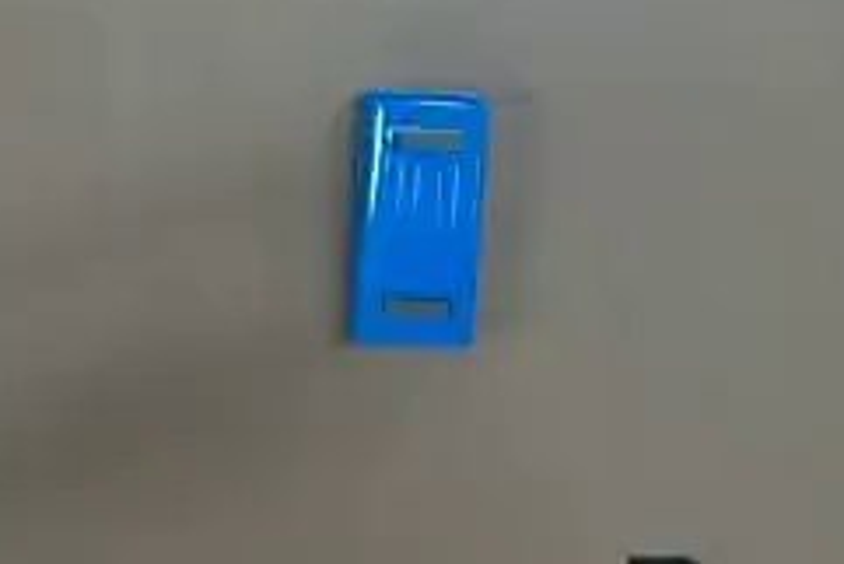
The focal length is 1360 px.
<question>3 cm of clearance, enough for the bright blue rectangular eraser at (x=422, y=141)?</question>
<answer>no</answer>
